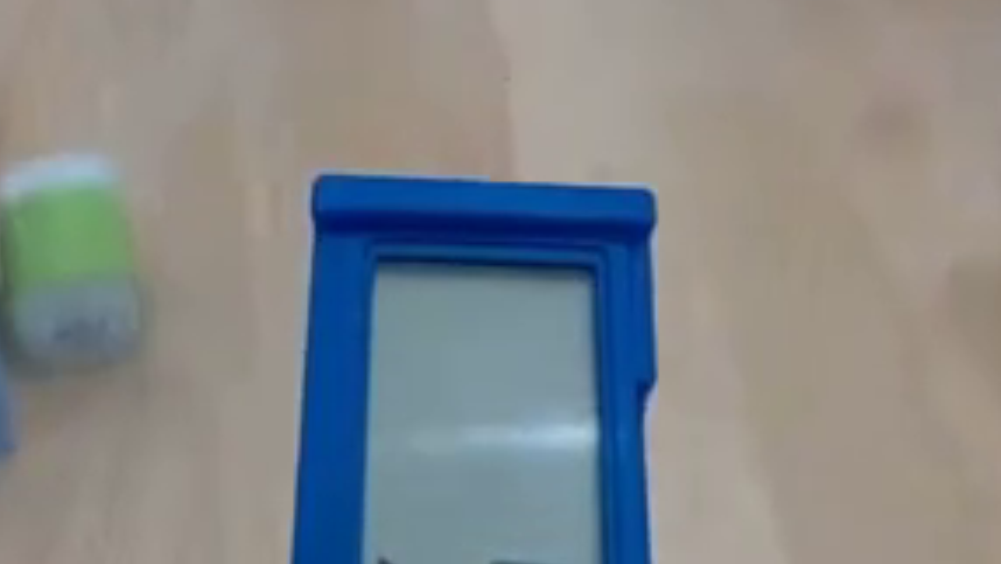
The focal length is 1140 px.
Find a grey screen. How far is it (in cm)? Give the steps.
Position in the image: (481, 492)
Edges: (365, 504), (600, 504)
Size in pixels = 600 − 365 = 235 px
Actual size ≈ 2.1 cm
Distance from the camera = focal length × actual size ÷ size in pixels = 1140 × 2.1 ÷ 235 = 10.2 cm
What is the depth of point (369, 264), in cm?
11.3
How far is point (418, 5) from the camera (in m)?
0.359
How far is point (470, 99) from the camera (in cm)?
33.2
